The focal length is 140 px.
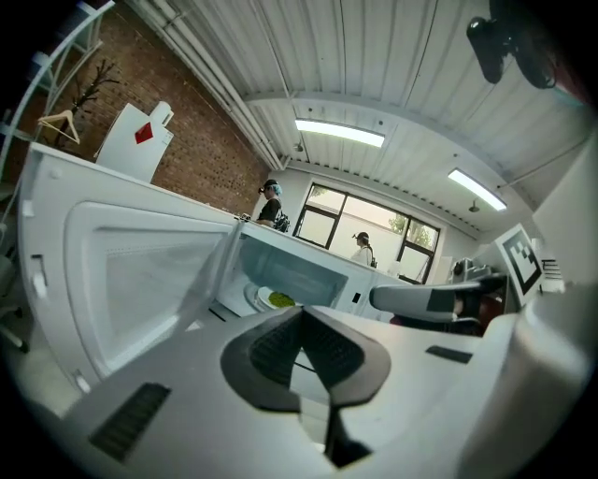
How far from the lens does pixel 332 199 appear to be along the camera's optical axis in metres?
3.091

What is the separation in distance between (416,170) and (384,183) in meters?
0.797

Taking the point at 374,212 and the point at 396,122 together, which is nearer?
the point at 396,122

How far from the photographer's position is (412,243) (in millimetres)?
2669

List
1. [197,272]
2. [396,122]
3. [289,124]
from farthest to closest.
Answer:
[289,124] > [396,122] > [197,272]

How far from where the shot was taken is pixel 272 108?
1.720m

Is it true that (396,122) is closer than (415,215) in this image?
Yes

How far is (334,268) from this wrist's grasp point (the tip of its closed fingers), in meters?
0.177

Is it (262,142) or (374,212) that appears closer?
(262,142)

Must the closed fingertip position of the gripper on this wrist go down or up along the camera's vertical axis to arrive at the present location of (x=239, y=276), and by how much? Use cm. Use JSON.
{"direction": "down", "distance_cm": 6.6}

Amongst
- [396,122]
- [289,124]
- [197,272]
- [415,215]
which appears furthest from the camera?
[415,215]

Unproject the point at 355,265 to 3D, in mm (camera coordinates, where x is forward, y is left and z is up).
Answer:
(266, -110, -55)

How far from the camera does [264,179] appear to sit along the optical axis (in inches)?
122.43

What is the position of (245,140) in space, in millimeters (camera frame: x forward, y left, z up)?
(2166, 989, 1749)

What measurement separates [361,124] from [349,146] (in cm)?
52.0

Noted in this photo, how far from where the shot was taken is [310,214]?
316.9 cm

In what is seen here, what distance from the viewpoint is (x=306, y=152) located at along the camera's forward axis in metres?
2.647

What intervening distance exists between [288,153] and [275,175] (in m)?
0.588

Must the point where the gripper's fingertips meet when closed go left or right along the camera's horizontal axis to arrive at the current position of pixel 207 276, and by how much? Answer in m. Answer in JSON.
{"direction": "left", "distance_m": 0.197}

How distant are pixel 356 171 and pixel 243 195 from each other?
235.7 cm

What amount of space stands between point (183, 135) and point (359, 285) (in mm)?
2288

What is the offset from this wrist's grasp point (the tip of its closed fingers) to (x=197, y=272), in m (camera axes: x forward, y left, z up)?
(0.105, 0.190, -0.009)

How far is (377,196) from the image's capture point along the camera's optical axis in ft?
8.907

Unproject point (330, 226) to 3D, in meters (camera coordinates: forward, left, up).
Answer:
(3.064, -0.669, 0.232)

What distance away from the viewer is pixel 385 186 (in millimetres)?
2591

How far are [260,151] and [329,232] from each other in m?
2.233

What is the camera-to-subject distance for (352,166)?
2.549 m
